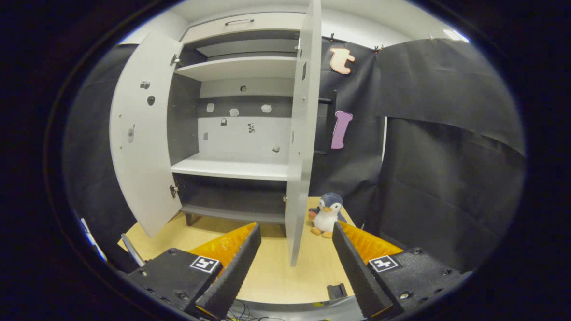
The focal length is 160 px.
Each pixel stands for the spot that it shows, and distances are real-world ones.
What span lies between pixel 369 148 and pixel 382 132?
160mm

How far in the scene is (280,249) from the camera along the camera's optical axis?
0.52m

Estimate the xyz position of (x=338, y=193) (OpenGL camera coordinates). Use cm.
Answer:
(38.2, -26.7, -103.8)

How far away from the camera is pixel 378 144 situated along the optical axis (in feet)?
2.93

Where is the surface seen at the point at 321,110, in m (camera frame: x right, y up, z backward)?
(0.208, 0.341, -0.859)

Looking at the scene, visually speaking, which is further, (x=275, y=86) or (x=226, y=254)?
(x=275, y=86)

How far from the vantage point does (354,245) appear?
9.4cm

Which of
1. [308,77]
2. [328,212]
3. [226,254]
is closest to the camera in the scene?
[226,254]

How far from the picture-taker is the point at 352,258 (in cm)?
8.0

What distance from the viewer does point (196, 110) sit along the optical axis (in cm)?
61.4

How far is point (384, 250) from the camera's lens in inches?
2.91

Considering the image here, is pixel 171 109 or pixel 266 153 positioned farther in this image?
pixel 266 153

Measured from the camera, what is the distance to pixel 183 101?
0.49m

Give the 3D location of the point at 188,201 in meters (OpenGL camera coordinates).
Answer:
(-0.448, -0.209, -0.585)

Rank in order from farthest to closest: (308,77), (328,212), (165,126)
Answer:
(328,212) → (165,126) → (308,77)

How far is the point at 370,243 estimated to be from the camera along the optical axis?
89mm

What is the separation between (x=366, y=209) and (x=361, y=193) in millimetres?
178

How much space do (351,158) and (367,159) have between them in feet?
0.39

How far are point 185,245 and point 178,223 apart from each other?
0.589 ft

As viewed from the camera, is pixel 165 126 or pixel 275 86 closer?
pixel 165 126

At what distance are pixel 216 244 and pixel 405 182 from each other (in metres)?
0.90

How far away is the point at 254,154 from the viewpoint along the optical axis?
2.315 ft

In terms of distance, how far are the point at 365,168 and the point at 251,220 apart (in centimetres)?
81.9
